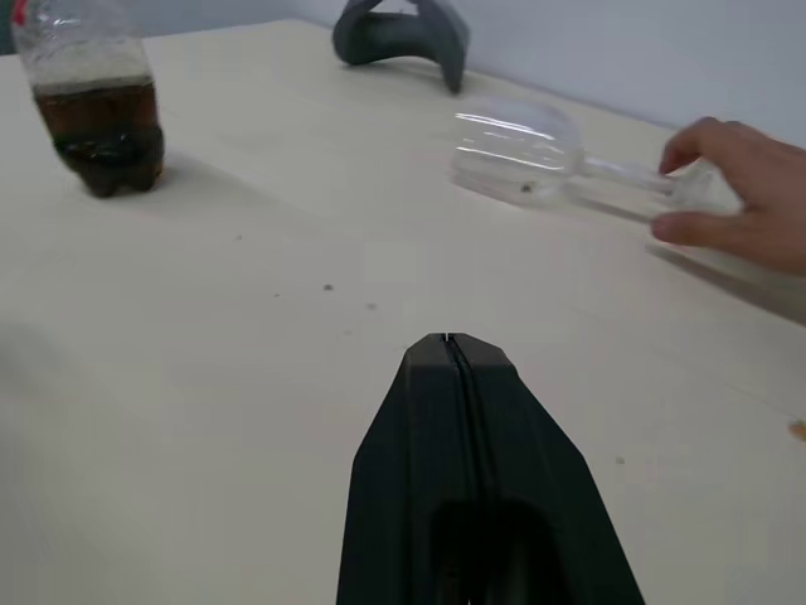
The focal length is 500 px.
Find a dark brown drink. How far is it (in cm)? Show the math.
Position in the image: (102, 122)
Edge pixels: (94, 82), (110, 194)
Size in the image = sqrt((110 - 94)**2 + (194 - 82)**2) = 113 px
Physical size ~ 6.8 cm
Depth = focal length * physical size / size in the image = 500 * 6.8 / 113 = 30.1 cm
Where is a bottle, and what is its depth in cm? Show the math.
Position in the image: (85, 63)
Edge pixels: (39, 110), (150, 71)
Size in the image = sqrt((150 - 39)**2 + (110 - 71)**2) = 118 px
Physical size ~ 6.5 cm
Depth = focal length * physical size / size in the image = 500 * 6.5 / 118 = 27.5 cm
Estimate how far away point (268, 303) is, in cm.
26.0
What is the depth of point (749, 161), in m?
0.28
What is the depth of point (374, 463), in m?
0.07
